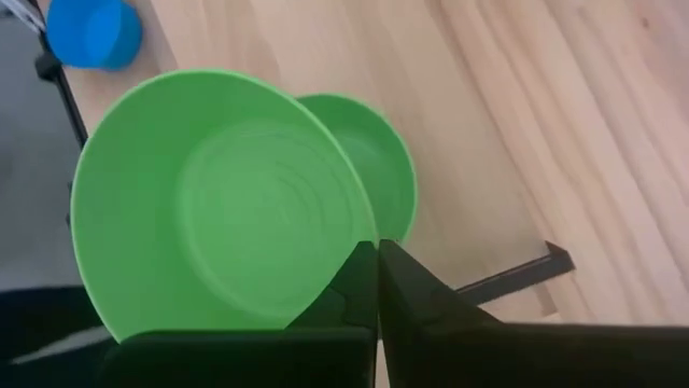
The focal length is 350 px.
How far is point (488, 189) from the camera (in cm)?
23.5
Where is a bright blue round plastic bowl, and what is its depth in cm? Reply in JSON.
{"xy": [94, 26], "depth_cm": 48.3}
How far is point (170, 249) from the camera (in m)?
0.156
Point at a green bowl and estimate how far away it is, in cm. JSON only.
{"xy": [223, 213], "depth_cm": 15.5}
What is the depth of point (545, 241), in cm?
22.7
